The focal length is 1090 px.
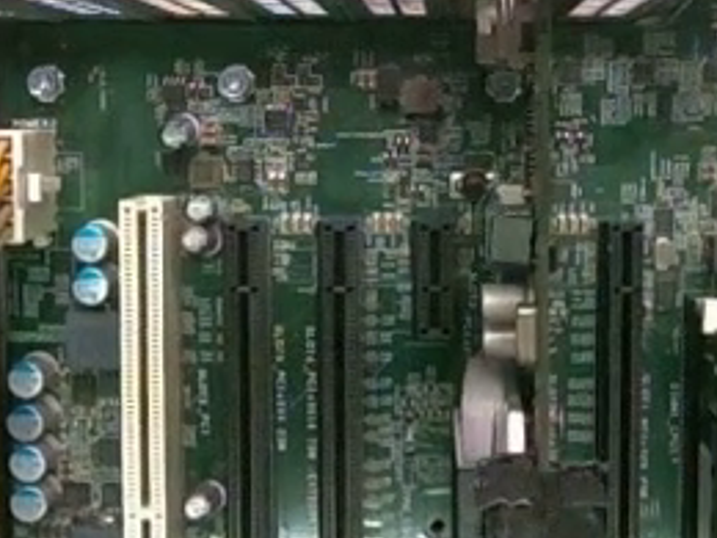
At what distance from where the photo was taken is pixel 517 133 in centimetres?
23.5

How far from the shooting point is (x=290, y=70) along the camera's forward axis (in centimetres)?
23.8

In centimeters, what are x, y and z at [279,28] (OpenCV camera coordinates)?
(-1.7, -5.3, 23.7)

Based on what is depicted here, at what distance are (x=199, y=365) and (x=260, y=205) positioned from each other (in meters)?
0.038

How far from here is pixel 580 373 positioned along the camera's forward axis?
9.44 inches

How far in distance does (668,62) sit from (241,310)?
4.25 inches

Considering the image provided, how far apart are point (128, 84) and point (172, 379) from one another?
0.213 ft

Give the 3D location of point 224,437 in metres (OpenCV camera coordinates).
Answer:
(-0.029, 0.037, 0.248)

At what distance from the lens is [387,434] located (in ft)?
0.806

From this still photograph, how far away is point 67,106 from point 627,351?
0.133 meters

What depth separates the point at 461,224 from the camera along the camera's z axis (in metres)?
0.238

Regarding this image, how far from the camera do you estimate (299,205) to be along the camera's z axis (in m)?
0.241

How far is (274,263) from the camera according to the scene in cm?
24.3

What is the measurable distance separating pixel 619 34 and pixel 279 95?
76 millimetres

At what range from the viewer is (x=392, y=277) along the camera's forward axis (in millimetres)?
242

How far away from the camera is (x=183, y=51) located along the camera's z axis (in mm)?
239

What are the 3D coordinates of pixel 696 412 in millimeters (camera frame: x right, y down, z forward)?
(75, 32, 239)

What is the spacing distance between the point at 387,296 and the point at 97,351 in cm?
6.4
